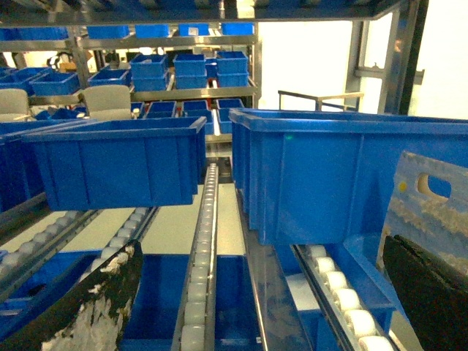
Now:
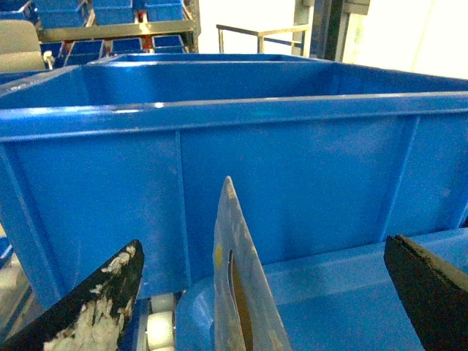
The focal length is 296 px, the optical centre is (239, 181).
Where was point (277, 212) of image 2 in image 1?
hidden
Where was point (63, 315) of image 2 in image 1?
on the gripper
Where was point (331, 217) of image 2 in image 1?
hidden
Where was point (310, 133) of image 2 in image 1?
[431, 144]
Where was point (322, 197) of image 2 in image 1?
[435, 188]
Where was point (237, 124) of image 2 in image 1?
[393, 135]
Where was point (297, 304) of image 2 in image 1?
hidden
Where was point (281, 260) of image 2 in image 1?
hidden
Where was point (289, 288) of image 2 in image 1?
hidden
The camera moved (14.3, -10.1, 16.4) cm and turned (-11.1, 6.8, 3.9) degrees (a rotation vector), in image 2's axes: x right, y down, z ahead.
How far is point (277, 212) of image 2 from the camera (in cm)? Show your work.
In image 1: hidden, so can't triangulate
Depth by eye ≈ 25.1 cm
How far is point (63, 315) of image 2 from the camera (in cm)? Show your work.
In image 1: it moves with the camera, so can't triangulate
Depth by eye ≈ 6.6 cm
